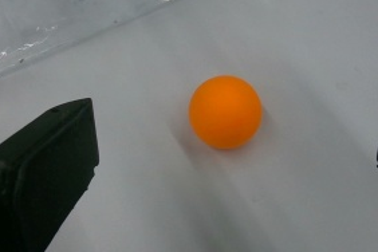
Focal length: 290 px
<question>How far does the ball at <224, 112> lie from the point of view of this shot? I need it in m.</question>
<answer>about 0.144 meters</answer>
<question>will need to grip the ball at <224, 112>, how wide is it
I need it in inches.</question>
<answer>about 1.5 inches</answer>
